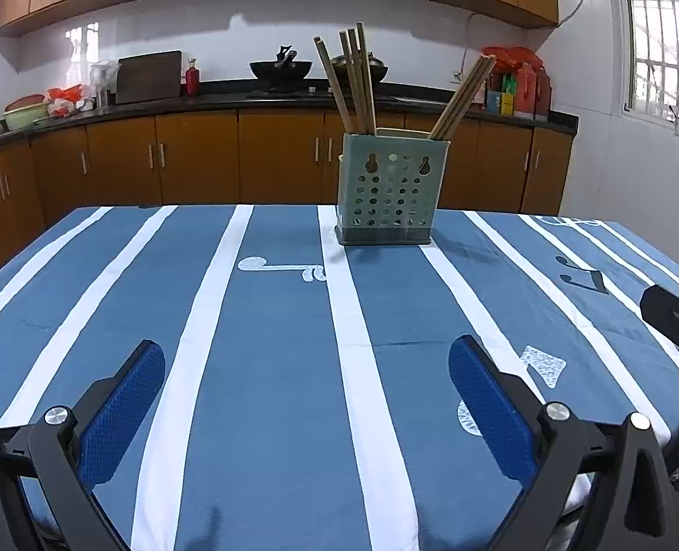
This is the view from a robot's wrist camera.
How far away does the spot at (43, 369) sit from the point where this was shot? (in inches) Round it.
8 inches.
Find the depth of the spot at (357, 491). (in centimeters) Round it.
17 centimeters.
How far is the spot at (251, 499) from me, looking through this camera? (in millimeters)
159 millimeters.
